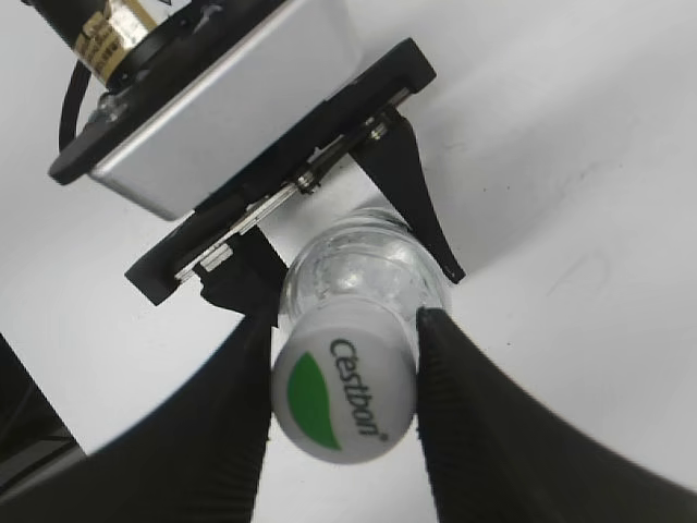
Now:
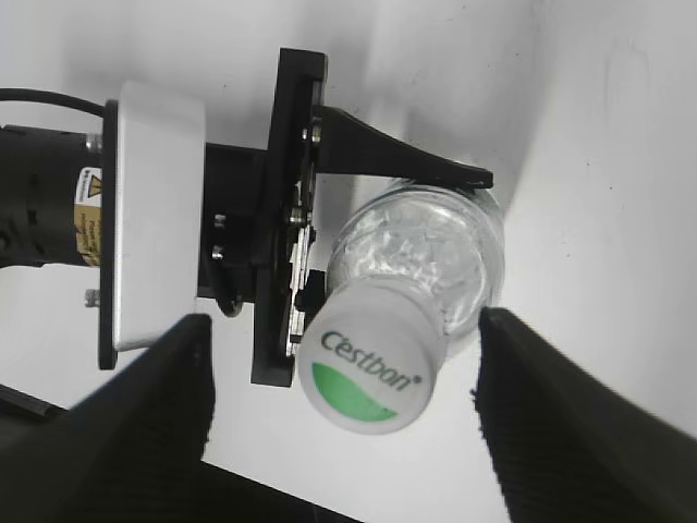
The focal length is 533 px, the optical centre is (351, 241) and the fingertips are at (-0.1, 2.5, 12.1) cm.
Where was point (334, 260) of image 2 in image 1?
[311, 252]
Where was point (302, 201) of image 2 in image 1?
[315, 168]
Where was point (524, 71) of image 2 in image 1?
[524, 208]
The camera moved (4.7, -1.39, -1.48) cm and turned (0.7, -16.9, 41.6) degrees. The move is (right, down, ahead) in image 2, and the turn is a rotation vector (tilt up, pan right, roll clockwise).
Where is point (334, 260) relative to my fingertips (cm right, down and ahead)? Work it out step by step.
Same point in image 1: (311, 252)
Lens distortion: small
With the camera's turn undone = (311, 252) rotated by (-0.7, 16.9, -41.6) degrees = (477, 227)
Disparity in x = 477 − 334 = 143 px
Pixels from centre = 477 − 351 = 126 px
Depth = (focal length × move right − pixels from centre × move ahead) / disparity = (533 × 4.7 − 126 × (-1.48)) / 143 = (2505.1 − (-186.48)) / 143 = 2691.58 / 143 = 18.8 cm
Right of the camera = (x − centre x) × depth / focal length = (334 − 351) × 18.8 / 533 = -0.6 cm
Down from the camera = (y − centre y) × depth / focal length = (260 − 241) × 18.8 / 533 = 0.7 cm
Offset = (right, down, depth) − fingertips = (-0.6, 0.7, 18.8) − (-0.1, 2.5, 12.1) = (-0.5, -1.8, 6.7) cm
Would the fingertips close on that exact spot? no
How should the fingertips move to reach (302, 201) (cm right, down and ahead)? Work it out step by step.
Same point in image 1: (315, 168)
Lens distortion: small
With the camera's turn undone = (315, 168) rotated by (-0.7, 16.9, -41.6) degrees = (422, 161)
Disparity in x = 422 − 302 = 120 px
Pixels from centre = 422 − 351 = 71 px
Depth = (focal length × move right − pixels from centre × move ahead) / disparity = (533 × 4.7 − 71 × (-1.48)) / 120 = (2505.1 − (-105.08)) / 120 = 2610.18 / 120 = 21.8 cm
Right of the camera = (x − centre x) × depth / focal length = (302 − 351) × 21.8 / 533 = -2.0 cm
Down from the camera = (y − centre y) × depth / focal length = (201 − 241) × 21.8 / 533 = -1.6 cm
Offset = (right, down, depth) − fingertips = (-2.0, -1.6, 21.8) − (-0.1, 2.5, 12.1) = (-1.9, -4.1, 9.7) cm
Would the fingertips close on that exact spot? no
